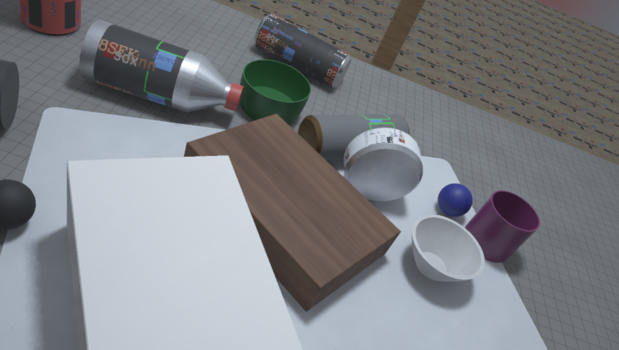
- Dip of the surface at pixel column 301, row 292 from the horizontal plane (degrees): 90
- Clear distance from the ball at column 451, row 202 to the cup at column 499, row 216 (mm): 8
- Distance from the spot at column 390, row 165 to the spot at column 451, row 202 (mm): 98
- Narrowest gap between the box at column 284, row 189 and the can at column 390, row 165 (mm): 15
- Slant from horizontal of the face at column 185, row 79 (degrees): 53
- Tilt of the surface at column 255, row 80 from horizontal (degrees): 80
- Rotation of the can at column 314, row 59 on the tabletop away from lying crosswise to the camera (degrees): 24
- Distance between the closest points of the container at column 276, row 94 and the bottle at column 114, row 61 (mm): 7
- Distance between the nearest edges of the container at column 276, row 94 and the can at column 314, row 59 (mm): 54
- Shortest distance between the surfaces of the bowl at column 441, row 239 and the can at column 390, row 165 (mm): 36
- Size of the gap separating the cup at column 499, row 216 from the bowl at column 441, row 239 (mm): 29
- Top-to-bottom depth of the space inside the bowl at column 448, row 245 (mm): 34
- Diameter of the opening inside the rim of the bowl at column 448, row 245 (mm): 73
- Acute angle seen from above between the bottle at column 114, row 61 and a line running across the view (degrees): 6
